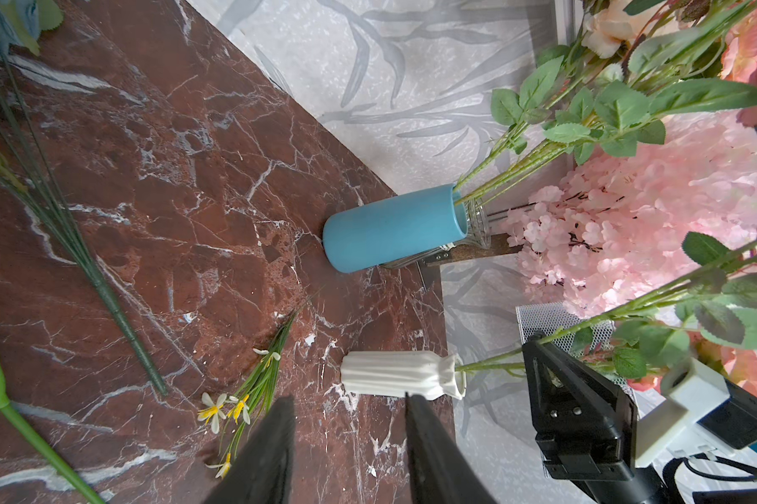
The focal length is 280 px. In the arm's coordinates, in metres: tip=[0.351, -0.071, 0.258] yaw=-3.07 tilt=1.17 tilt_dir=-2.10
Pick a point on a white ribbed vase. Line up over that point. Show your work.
White ribbed vase: at (391, 375)
Going straight down, the gripper lands at: (111, 390)
Offset right in the picture ≈ 0.282 m
Offset up in the picture ≈ 0.008 m
Picture right, in the arm's axes = (cos(yaw), sin(yaw)) = (cos(-3.07), sin(-3.07)) = (-0.997, -0.072)
Picture up, in the arm's axes = (-sin(yaw), cos(yaw)) = (0.072, -0.997)
Move = offset right · picture right + offset up · picture up = 0.282 · (-0.997, -0.072) + 0.008 · (0.072, -0.997) = (-0.281, -0.028) m
New position = tip + move = (0.351, -0.071) + (-0.281, -0.028) = (0.070, -0.099) m
Length of the move = √((-0.281)² + (-0.028)²) = 0.282 m
Lined up to begin with (within 0.02 m)? 0.282 ≥ 0.02, so no
